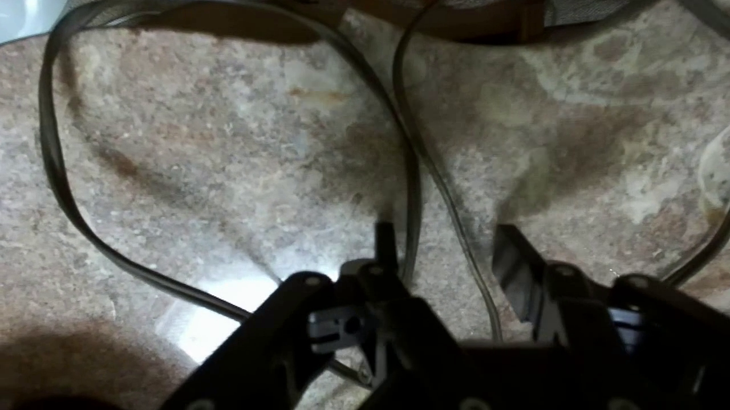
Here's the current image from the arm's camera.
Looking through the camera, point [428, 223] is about 6.7 in away.
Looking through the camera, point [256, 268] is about 6.9 in away.
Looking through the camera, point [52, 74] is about 5.7 in away.
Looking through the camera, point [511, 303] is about 5.9 in away.
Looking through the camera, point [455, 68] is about 5.9 in away.
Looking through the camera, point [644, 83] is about 6.1 in away.
